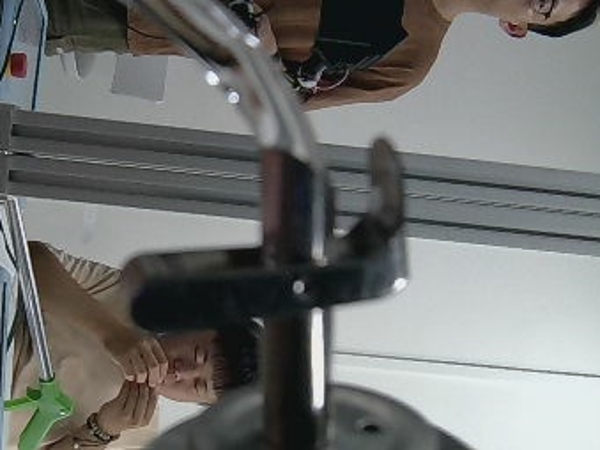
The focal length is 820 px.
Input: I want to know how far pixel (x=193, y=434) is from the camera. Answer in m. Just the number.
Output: 0.167
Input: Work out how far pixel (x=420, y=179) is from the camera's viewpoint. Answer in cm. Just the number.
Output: 60.4
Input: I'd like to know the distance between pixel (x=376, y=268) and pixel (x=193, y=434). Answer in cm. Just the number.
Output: 5.1
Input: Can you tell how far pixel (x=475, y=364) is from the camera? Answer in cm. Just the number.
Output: 268.3
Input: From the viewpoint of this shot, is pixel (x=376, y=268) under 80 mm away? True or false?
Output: false
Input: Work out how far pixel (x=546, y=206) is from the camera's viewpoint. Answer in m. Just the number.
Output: 0.618
